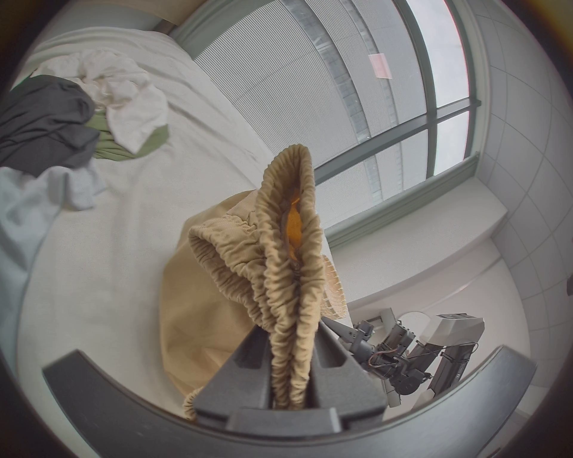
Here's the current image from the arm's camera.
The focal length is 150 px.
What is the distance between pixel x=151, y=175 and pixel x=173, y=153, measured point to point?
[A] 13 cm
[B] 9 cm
B
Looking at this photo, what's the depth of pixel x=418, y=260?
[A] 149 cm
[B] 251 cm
A
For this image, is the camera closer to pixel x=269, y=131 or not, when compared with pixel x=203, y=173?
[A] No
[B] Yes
A
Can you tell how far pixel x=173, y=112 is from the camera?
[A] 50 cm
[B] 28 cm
B
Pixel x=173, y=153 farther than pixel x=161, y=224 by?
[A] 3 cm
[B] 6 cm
B
